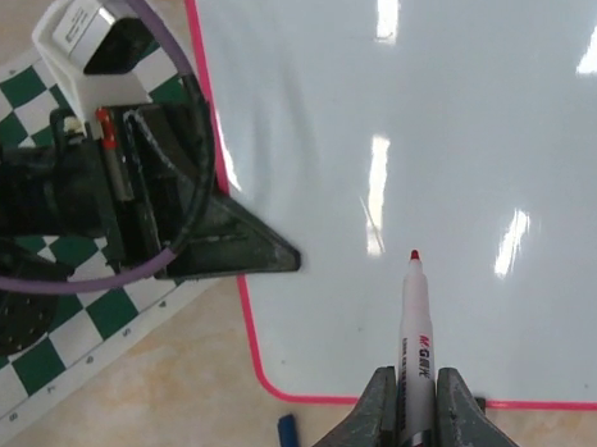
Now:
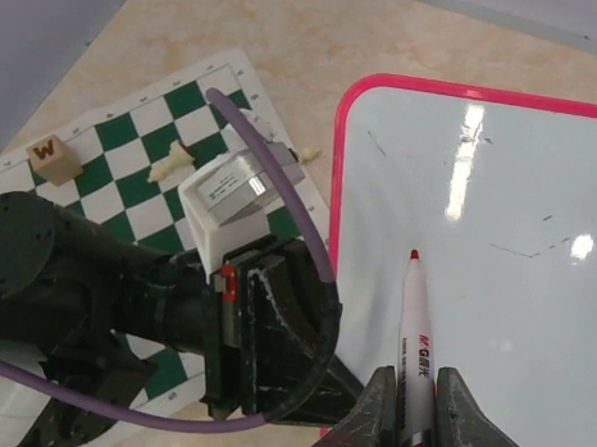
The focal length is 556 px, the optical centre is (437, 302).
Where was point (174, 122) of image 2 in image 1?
hidden
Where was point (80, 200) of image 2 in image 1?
out of view
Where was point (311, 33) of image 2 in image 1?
out of view
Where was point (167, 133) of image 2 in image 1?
hidden
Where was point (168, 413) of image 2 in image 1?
[125, 349]
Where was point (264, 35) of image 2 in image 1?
out of view
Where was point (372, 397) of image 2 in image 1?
on the gripper
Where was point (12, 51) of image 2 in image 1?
out of view
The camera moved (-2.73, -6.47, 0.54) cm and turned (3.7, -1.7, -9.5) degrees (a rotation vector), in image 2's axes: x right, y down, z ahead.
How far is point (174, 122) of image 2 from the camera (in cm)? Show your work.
Match in image 1: hidden, so can't triangulate
Estimated depth ≈ 54.8 cm
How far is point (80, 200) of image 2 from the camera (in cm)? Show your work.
Match in image 1: out of view, so can't triangulate
Estimated depth ≈ 52.6 cm
